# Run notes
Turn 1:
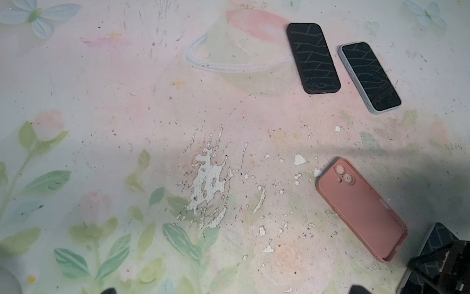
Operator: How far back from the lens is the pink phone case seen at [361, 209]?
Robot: Estimated at 366 mm.
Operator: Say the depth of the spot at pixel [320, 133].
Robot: Roughly 406 mm from the viewpoint.
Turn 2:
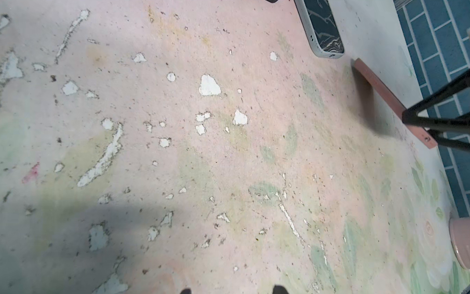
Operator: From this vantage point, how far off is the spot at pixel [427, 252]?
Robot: About 358 mm.
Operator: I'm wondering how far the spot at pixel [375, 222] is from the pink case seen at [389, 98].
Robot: approx 155 mm
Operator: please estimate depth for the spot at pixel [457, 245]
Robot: Depth: 429 mm.
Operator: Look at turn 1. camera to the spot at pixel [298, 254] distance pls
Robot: Depth: 322 mm.
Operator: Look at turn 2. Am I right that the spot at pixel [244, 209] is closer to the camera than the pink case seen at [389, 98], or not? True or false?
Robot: True
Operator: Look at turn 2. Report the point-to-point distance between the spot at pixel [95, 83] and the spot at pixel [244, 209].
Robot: Looks like 124 mm.
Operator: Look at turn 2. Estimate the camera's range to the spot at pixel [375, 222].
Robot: 287 mm from the camera.
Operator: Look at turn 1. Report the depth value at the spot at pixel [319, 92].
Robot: 438 mm, roughly.
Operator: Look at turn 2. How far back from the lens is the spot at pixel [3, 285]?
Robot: About 93 mm.
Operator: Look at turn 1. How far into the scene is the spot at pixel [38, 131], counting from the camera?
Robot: Looks like 320 mm.
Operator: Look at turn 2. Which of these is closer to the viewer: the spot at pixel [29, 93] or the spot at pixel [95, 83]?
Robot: The closer one is the spot at pixel [29, 93].
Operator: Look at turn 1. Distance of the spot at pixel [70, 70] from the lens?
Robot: Estimated at 364 mm.
